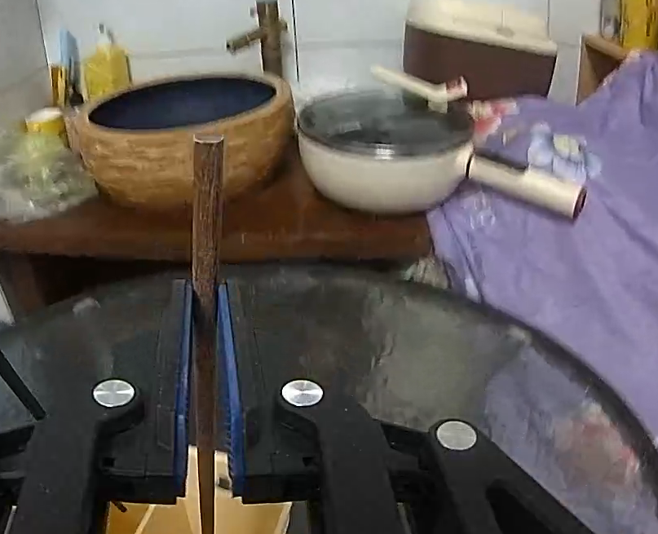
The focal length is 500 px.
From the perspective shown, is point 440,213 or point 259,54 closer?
point 440,213

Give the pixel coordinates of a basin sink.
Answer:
(185, 136)

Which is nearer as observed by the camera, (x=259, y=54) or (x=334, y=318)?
(x=334, y=318)

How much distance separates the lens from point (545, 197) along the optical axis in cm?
64.3

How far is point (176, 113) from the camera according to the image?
92.8 cm

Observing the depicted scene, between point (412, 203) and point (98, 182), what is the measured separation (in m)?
0.502

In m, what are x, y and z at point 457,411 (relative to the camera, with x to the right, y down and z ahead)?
(0.128, 0.142, 0.465)

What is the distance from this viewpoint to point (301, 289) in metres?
0.626

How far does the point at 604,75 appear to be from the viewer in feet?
3.227

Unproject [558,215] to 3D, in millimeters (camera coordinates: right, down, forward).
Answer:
(326, -55, 651)

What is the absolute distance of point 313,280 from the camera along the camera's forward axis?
644mm

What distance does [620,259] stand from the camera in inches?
23.98

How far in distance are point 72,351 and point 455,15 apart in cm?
78.9

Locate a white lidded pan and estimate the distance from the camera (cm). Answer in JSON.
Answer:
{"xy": [385, 161], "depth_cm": 67.1}

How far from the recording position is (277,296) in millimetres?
614

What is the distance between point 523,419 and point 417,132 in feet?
1.421

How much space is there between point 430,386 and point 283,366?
0.424 meters

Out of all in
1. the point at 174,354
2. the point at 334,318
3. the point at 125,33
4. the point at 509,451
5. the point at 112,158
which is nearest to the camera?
the point at 174,354

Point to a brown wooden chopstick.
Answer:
[205,209]

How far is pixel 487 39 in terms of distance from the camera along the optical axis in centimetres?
77.4
